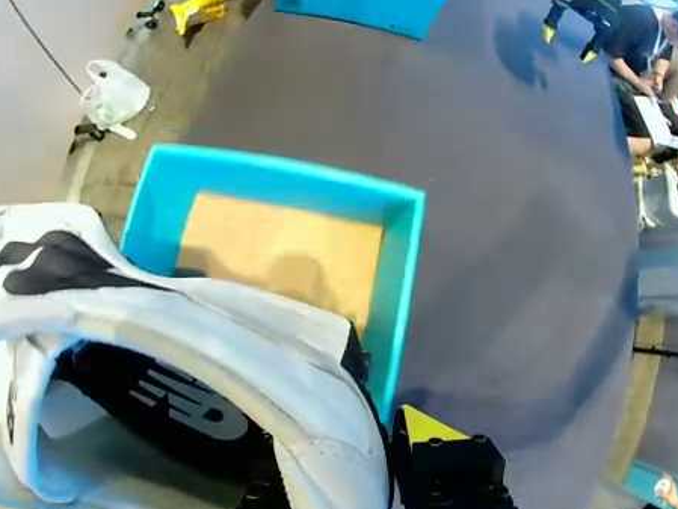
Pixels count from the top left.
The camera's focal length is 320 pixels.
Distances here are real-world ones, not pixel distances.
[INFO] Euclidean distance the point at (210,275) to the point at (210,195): 11 cm
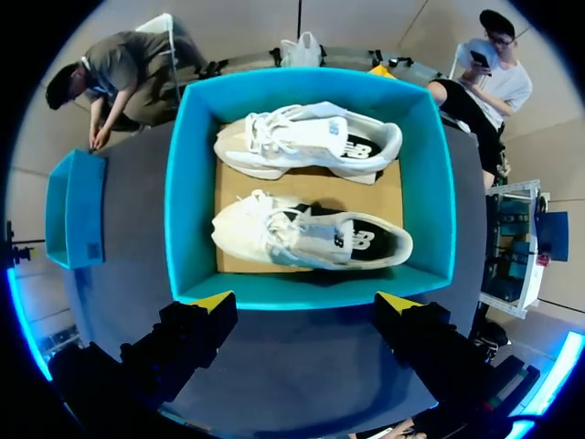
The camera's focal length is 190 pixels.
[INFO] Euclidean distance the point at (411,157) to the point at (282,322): 39 cm
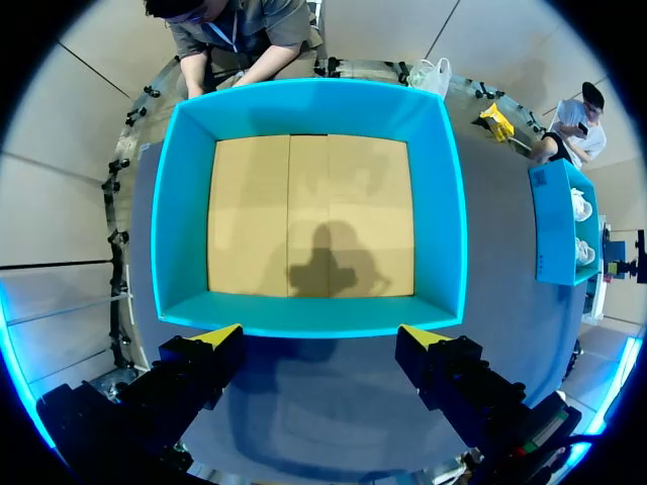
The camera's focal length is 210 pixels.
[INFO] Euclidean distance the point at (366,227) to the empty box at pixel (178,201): 29 cm
